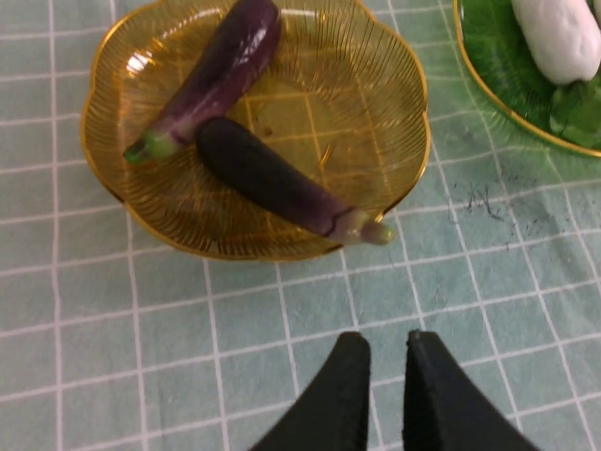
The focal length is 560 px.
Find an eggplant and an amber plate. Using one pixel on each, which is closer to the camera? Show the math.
Eggplant: at (243, 163), depth ≈ 37.8 cm
Amber plate: at (333, 107), depth ≈ 46.6 cm
Compare the depths: 37.8 < 46.6
Closer: eggplant
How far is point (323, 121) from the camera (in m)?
0.460
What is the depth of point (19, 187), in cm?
40.1
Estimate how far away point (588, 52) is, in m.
0.472
